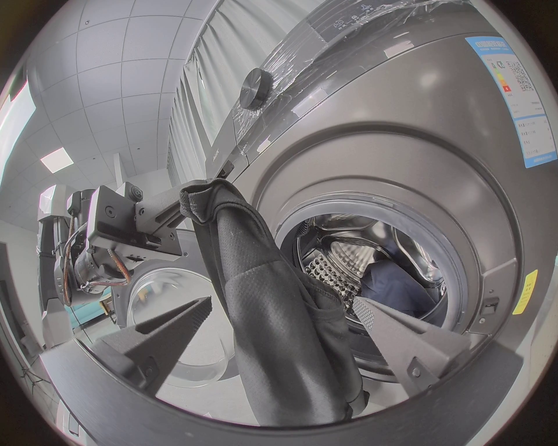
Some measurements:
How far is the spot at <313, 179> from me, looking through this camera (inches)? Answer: ~7.1 in.
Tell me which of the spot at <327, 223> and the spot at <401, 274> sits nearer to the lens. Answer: The spot at <401, 274>.
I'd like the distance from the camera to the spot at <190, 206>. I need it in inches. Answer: ~4.0 in.
